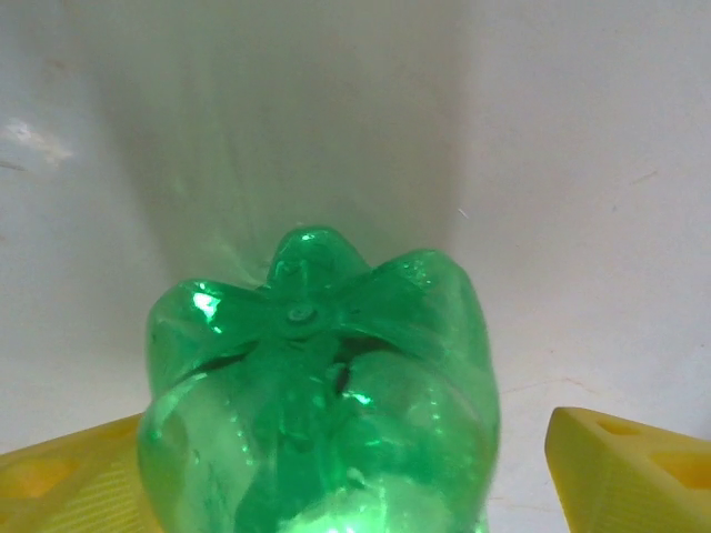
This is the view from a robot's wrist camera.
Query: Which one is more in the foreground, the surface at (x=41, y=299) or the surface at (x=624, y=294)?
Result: surface at (x=41, y=299)
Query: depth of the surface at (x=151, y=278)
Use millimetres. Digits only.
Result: 94
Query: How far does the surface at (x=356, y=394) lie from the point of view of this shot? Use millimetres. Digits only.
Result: 68
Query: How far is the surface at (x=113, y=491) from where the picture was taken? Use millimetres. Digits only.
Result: 70
